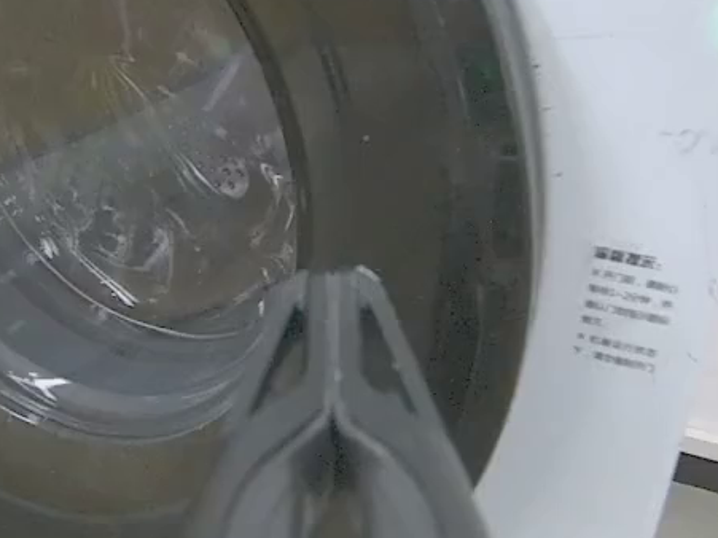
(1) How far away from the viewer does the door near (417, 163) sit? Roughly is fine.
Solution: 10 inches
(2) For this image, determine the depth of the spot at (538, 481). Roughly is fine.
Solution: 13 inches
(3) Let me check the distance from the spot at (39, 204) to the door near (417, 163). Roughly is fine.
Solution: 11 inches
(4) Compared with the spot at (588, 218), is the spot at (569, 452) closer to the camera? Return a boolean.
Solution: false
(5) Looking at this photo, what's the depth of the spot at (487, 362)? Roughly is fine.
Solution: 11 inches
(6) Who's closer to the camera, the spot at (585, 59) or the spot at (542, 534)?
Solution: the spot at (585, 59)
